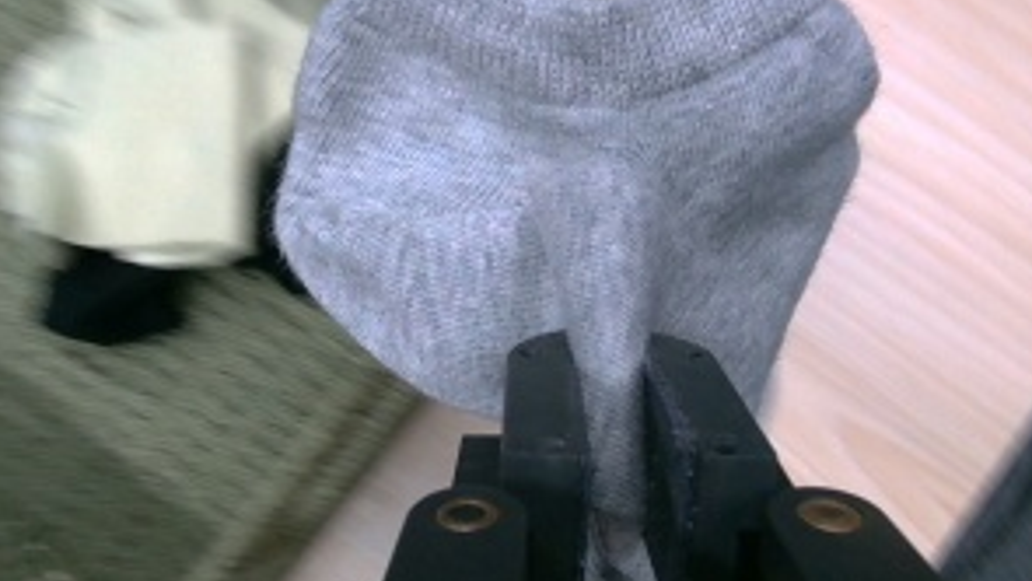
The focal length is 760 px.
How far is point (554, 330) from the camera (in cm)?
10.7
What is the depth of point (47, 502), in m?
0.29
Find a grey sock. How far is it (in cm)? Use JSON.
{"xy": [585, 155], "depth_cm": 10.0}
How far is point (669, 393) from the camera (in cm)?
8.8
